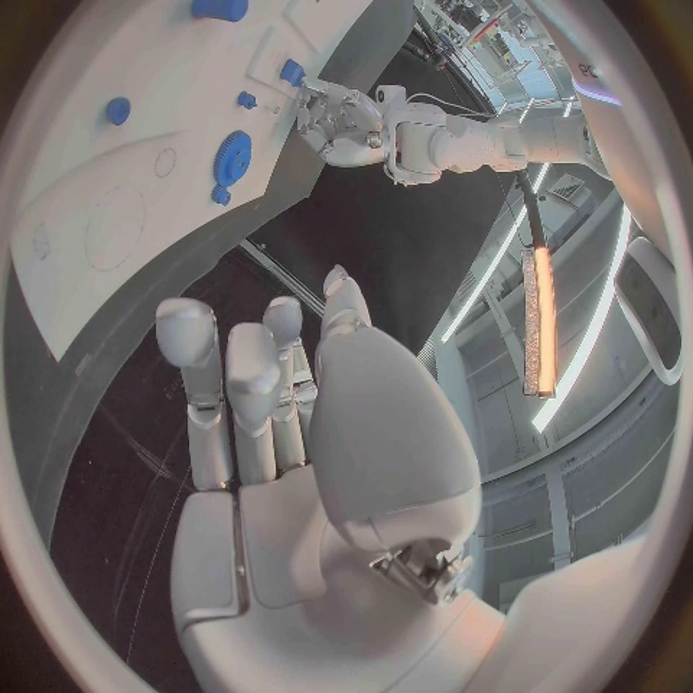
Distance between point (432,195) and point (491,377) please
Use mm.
Somewhere around 2359 mm.

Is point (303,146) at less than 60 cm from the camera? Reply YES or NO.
YES

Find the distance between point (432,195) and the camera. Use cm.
Its depth is about 77.4 cm.

